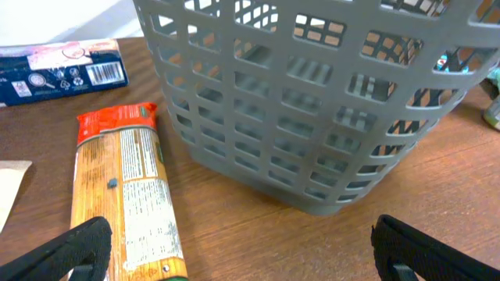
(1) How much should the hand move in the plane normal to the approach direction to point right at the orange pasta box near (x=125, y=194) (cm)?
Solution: 11.4 centimetres to the left, then 7.3 centimetres down
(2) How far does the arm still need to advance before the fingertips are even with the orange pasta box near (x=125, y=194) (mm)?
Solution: 114 millimetres
